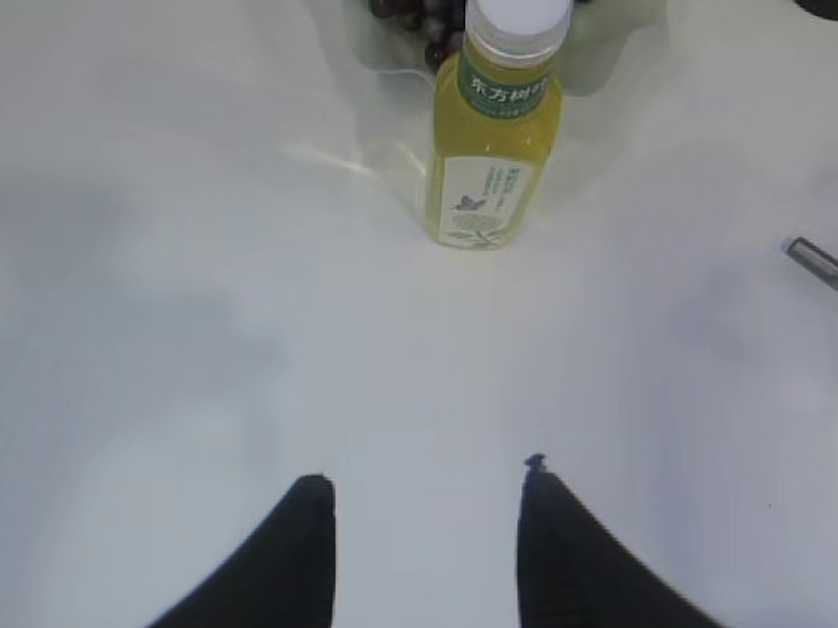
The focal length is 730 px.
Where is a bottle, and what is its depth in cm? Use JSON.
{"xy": [497, 115], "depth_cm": 33.0}
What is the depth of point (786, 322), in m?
0.466
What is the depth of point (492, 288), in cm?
46.6
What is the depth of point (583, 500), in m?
0.436
